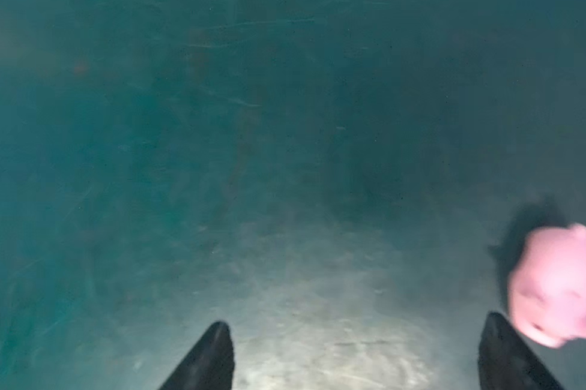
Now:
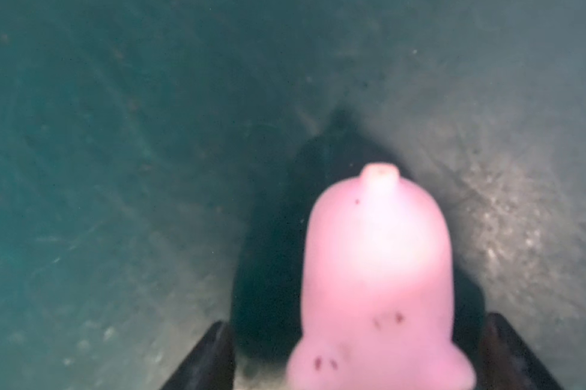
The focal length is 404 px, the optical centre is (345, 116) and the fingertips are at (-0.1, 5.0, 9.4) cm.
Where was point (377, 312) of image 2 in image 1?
[567, 288]
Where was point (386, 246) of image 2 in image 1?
[575, 265]
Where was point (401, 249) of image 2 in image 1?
[585, 267]
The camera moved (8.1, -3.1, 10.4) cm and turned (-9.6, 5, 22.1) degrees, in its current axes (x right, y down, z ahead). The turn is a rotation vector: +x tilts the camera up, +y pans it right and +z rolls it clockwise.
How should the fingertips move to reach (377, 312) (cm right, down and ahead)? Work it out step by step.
In image 1: (567, 288)
Lens distortion: small
Corrected for the turn = (567, 288) rotated by (9.6, -5, -22.1) degrees = (548, 128)
Shift in y = 128 - 312 = -184 px
Pixels from centre = 128 - 116 = 12 px
Depth = (focal length * move down - pixels from centre * move ahead) / shift = (404 * (-3.1) - 12 * 10.4) / (-184) = (-1252.4 - 124.8) / (-184) = -1377.2 / (-184) = 7.5 cm
Right of the camera ≈ 0.6 cm
Down from the camera ≈ 3.4 cm
Offset = (right, down, depth) - fingertips = (0.6, 3.4, 7.5) - (-0.1, 5.0, 9.4) = (0.7, -1.6, -1.9) cm
Between the fingers? no
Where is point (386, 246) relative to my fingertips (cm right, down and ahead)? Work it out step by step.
In image 1: (575, 265)
Lens distortion: small
Corrected for the turn = (575, 265) rotated by (9.6, -5, -22.1) degrees = (549, 106)
Shift in x = 549 - 386 = 163 px
Pixels from centre = 549 - 345 = 204 px
Depth = (focal length * move right - pixels from centre * move ahead) / shift = (404 * 8.1 - 204 * 10.4) / 163 = (3272.4 - 2121.6) / 163 = 1150.8 / 163 = 7.1 cm
Right of the camera ≈ 0.7 cm
Down from the camera ≈ 2.1 cm
Offset = (right, down, depth) - fingertips = (0.7, 2.1, 7.1) - (-0.1, 5.0, 9.4) = (0.8, -2.9, -2.3) cm
Between the fingers? no
